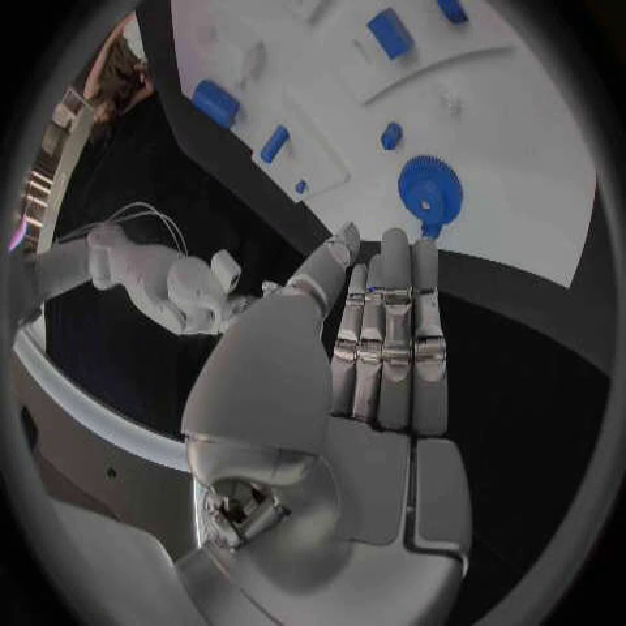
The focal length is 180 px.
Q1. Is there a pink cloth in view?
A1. No.

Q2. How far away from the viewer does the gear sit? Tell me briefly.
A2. The depth is 0.113 meters.

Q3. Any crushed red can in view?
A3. No.

